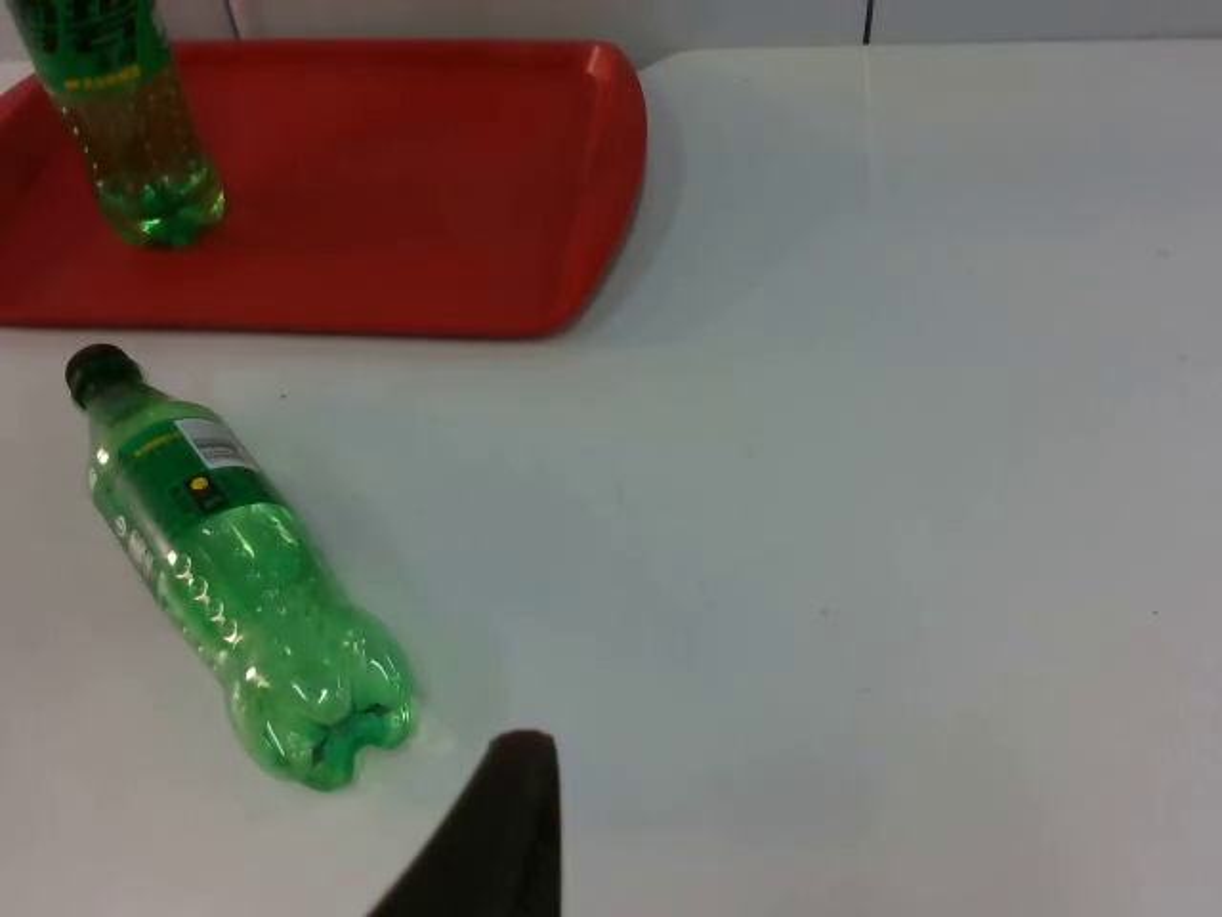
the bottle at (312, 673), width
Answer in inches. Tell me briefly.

Edge to edge, the bottle at (312, 673) spans 2.3 inches.

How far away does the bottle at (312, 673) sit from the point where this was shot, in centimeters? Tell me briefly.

The bottle at (312, 673) is at a depth of 40.3 centimeters.

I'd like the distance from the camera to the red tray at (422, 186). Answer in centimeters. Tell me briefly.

The estimated depth of the red tray at (422, 186) from the camera is 65.3 centimeters.

